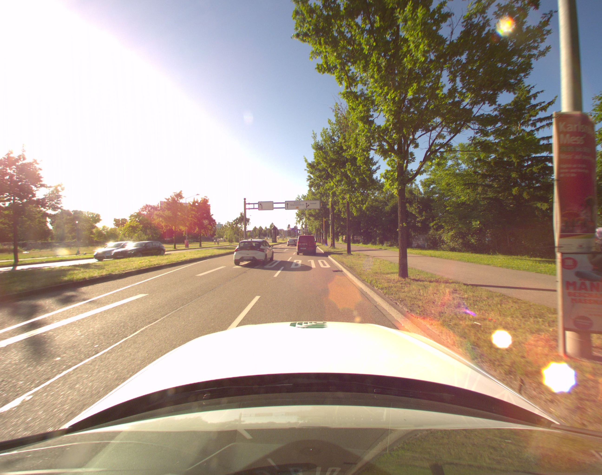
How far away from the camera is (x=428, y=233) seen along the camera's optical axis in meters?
25.3

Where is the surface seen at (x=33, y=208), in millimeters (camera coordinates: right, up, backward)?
(-22517, 2276, -18630)

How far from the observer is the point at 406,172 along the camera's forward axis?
7236 mm

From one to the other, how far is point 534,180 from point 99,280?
25177mm

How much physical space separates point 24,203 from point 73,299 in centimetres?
2059

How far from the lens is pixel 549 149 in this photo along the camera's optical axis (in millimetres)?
2569

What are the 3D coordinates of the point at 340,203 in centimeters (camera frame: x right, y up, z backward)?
(380, 349, -2400)

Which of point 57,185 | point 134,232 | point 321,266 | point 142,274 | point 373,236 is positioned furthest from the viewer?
point 373,236

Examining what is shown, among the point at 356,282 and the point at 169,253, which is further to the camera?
the point at 169,253

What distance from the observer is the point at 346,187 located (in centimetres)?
1552

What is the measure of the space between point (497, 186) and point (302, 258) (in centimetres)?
1506

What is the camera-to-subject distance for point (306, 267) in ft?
37.6

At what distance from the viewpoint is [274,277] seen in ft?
27.8

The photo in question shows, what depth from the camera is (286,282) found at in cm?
762

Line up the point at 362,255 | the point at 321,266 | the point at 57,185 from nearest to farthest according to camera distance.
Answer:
the point at 321,266 < the point at 362,255 < the point at 57,185

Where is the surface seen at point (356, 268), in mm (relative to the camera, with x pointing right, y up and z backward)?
(2190, -1380, -9650)

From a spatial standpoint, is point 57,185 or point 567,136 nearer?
point 567,136

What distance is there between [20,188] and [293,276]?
75.5ft

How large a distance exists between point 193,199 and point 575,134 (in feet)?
175

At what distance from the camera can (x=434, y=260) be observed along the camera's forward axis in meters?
11.5

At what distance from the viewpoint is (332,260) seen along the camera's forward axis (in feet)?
48.6

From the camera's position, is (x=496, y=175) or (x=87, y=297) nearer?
(x=87, y=297)

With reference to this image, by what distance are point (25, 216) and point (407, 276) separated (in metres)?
28.2
